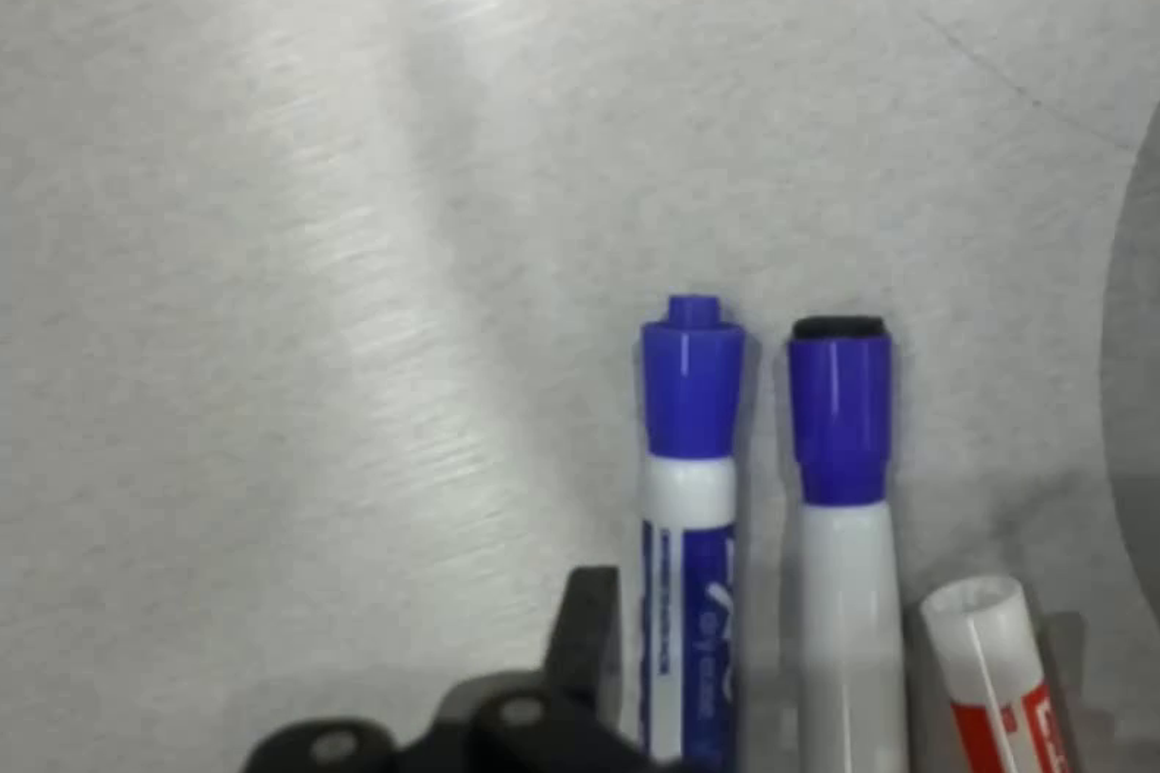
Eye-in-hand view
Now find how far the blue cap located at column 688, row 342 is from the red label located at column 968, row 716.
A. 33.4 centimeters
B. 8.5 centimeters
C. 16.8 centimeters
B
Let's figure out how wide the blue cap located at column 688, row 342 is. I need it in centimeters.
1.7 centimeters.
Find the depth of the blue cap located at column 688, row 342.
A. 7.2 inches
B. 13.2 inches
A
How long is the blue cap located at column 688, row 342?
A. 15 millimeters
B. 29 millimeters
B
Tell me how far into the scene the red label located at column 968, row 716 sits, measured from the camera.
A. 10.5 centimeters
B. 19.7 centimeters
B
